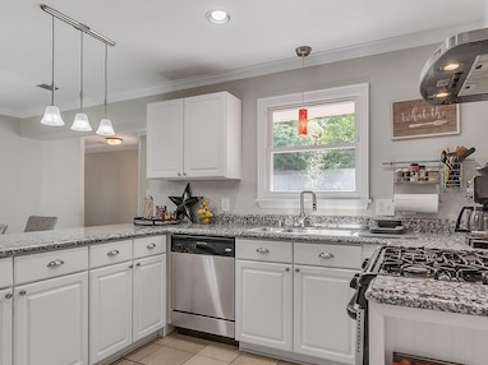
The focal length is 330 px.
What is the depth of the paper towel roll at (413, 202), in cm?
243.6
